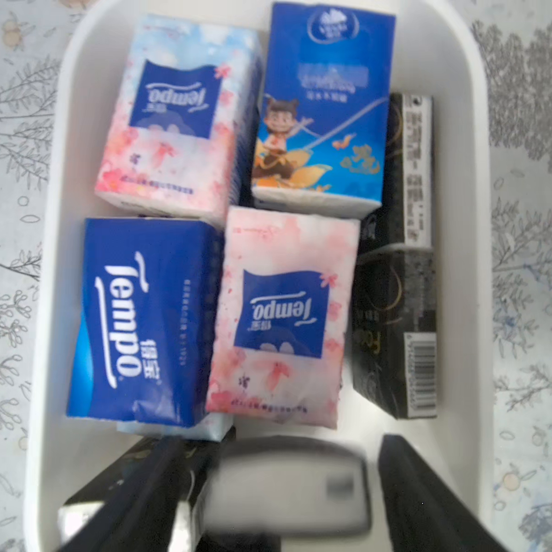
(1) What forward distance along the gripper's pointing direction separates the fingertips from the storage box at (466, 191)? I need it in cm.
Solution: Along the gripper's pointing direction, the storage box lies ahead of the fingertips by 5.6 centimetres.
(2) does the pocket tissues fall within 9.4 centimetres of gripper tips
(yes/no)
Solution: yes
(3) The storage box is the target. How far do I shift sideways and vertically to align? I need it in cm.
Solution: Lining up the fingers on the storage box means moving them 6.9 centimetres right and 6.2 centimetres up.
